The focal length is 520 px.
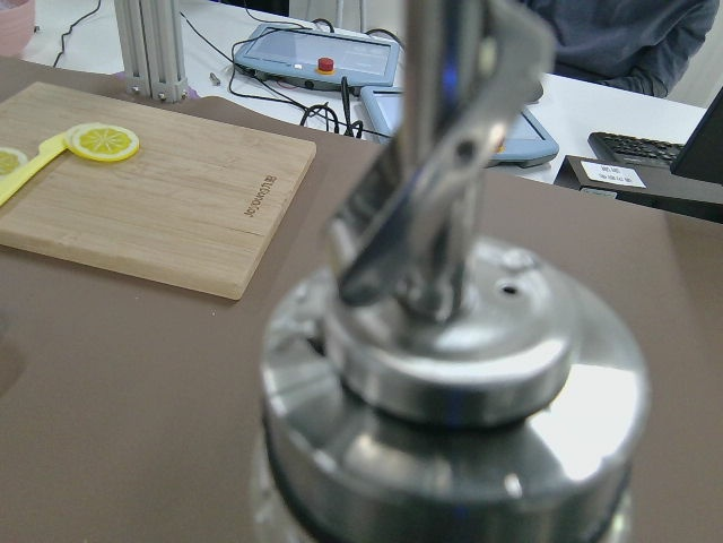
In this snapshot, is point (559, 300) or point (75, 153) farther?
point (75, 153)

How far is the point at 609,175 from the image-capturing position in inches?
28.44

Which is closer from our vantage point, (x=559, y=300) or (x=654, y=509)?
(x=559, y=300)

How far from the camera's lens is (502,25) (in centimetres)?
10.7

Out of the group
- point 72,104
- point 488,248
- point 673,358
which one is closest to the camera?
point 488,248

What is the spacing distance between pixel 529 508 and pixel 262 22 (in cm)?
125.8

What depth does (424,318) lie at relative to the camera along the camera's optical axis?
0.436 feet

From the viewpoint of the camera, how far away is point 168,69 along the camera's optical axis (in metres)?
0.599

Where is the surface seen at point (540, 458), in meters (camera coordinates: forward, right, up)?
(0.119, 0.040, -0.043)

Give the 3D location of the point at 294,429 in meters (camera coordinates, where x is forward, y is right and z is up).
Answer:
(0.127, -0.017, -0.039)

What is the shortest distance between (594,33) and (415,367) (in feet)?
4.784

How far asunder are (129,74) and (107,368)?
40.5cm

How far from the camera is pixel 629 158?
2.825ft

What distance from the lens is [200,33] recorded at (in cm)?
108.8

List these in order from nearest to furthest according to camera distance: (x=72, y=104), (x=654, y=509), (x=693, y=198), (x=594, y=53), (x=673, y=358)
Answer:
1. (x=654, y=509)
2. (x=673, y=358)
3. (x=72, y=104)
4. (x=693, y=198)
5. (x=594, y=53)

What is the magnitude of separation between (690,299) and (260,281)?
0.398 meters

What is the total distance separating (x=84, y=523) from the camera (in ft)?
0.908

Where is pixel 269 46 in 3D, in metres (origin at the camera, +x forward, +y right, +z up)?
(1.007, -0.180, 0.430)

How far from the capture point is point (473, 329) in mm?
130

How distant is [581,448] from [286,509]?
77mm

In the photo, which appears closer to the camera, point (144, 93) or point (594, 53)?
point (144, 93)

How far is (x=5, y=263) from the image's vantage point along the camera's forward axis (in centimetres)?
40.4

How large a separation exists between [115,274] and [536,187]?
1.469 ft
